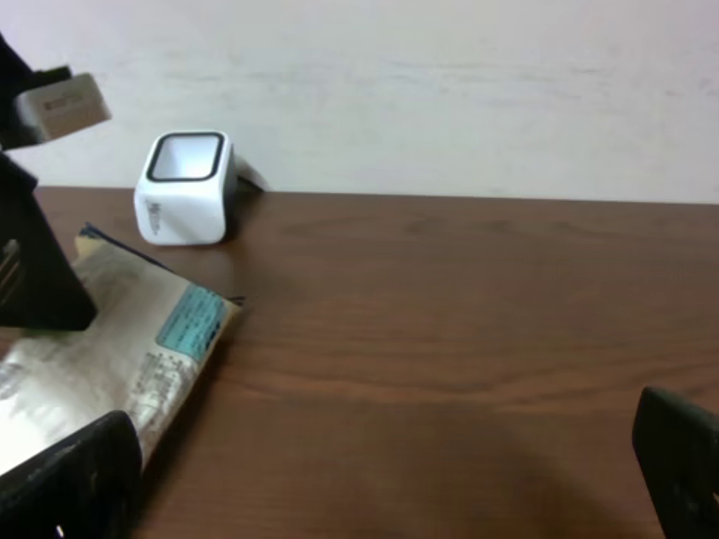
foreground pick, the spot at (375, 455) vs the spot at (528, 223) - the spot at (375, 455)
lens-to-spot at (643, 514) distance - 9.8 in
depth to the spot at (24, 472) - 2.7 in
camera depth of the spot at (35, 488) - 2.6 in
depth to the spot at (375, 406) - 12.5 in
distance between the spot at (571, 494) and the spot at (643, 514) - 1.4 in
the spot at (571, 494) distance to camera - 10.2 in
